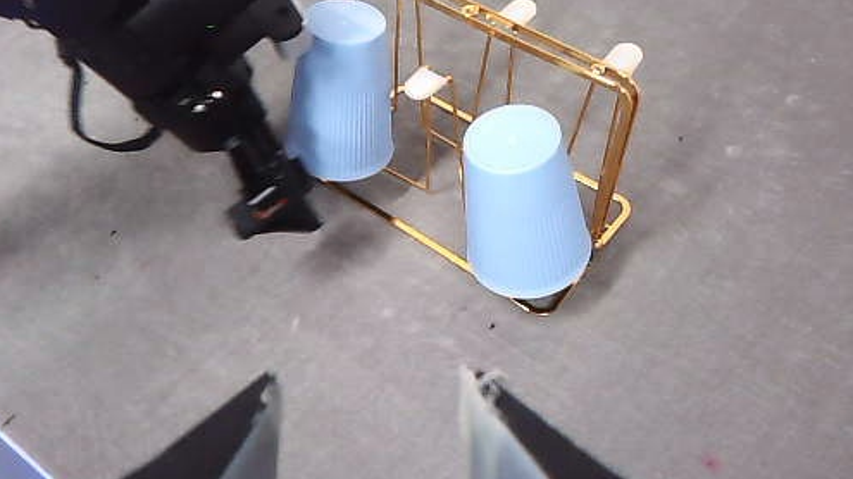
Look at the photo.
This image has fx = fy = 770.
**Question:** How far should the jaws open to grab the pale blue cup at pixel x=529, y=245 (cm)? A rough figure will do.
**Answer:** 7 cm.

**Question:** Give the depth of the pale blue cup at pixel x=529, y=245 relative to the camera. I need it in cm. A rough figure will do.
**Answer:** 46 cm.

